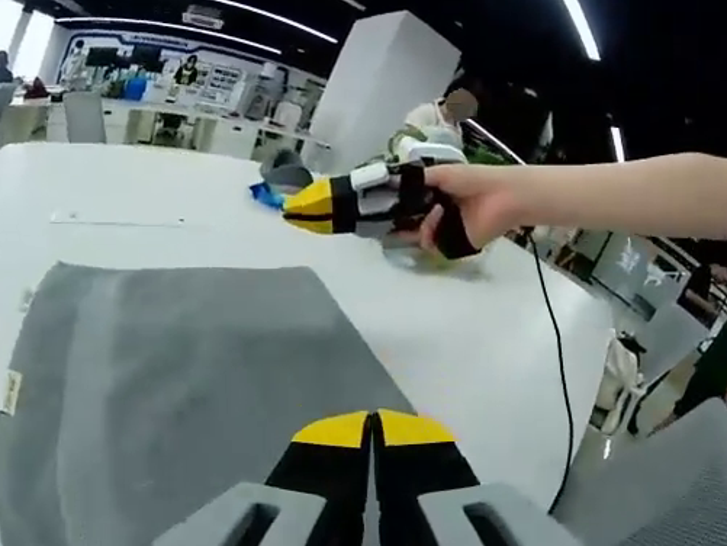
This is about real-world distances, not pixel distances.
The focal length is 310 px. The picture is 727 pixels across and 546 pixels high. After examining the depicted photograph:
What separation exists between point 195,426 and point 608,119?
4434 millimetres

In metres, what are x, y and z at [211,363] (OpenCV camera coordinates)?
(-0.130, 0.076, 0.230)

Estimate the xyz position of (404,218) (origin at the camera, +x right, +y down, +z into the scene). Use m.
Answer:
(0.037, -0.050, 0.275)

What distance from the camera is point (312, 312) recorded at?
1.161 ft

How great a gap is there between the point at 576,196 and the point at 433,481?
0.726ft

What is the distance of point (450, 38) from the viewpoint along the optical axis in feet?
9.563

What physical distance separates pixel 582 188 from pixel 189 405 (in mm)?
337

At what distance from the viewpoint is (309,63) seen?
4787mm

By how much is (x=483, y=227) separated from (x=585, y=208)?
88 mm

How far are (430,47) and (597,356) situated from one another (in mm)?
3687

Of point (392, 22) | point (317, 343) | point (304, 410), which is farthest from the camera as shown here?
point (392, 22)

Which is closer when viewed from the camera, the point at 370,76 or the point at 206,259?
the point at 206,259

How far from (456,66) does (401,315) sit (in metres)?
3.976

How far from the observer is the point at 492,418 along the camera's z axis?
0.946 ft

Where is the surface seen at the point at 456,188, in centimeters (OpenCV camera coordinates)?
(7.9, -7.3, 24.8)

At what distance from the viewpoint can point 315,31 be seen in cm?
382.9

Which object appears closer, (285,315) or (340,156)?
(285,315)

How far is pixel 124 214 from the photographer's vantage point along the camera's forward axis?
1.218 ft

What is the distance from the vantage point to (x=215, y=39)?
13.112 feet

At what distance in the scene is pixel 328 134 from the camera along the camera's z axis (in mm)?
3361

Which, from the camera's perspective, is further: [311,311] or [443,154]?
[311,311]

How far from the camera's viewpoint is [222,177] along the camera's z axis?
708 mm

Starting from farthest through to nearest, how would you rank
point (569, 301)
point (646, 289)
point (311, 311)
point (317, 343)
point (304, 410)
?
point (646, 289) → point (569, 301) → point (311, 311) → point (317, 343) → point (304, 410)
